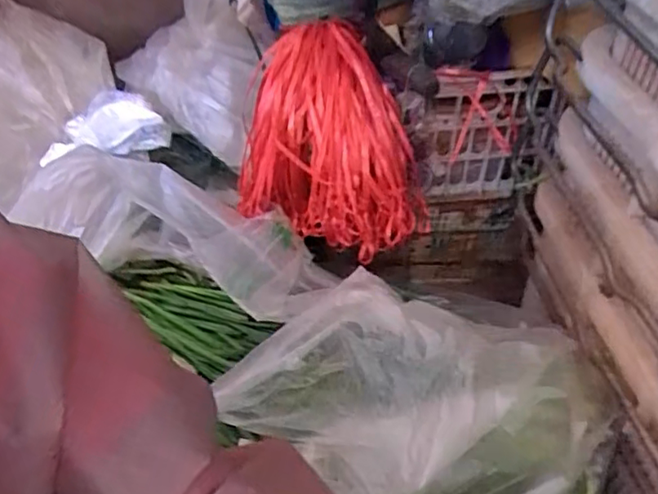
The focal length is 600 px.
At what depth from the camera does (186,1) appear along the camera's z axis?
2.611 feet

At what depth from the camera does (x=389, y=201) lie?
1.978ft

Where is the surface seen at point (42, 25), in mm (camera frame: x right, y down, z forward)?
(-384, -297, 802)

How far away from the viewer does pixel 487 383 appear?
1.423ft

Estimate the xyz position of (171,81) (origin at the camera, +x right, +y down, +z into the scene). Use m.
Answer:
(-0.210, -0.220, 0.793)

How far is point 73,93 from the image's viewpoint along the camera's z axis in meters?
0.792

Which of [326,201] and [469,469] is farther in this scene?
[326,201]

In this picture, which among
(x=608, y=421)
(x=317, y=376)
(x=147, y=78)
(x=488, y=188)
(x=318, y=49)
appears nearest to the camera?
(x=317, y=376)

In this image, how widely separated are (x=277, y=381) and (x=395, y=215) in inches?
9.38

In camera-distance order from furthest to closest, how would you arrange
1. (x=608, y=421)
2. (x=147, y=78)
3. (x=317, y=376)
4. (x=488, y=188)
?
(x=147, y=78)
(x=488, y=188)
(x=608, y=421)
(x=317, y=376)

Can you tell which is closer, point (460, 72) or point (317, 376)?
point (317, 376)

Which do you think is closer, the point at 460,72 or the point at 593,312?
the point at 593,312

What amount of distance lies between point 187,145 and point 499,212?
0.438 metres

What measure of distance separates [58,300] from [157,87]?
647 mm

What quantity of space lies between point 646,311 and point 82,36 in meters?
0.777

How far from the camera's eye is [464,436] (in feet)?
1.276

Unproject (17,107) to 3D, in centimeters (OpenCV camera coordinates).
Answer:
(-40.4, -18.1, 77.4)

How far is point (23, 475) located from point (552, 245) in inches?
20.93

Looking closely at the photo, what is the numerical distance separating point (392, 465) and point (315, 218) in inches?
11.70

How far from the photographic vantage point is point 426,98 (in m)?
0.616

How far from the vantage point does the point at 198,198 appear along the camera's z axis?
60.9 cm

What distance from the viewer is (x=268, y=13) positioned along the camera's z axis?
0.773 meters

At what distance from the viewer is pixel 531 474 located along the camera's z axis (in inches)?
18.11
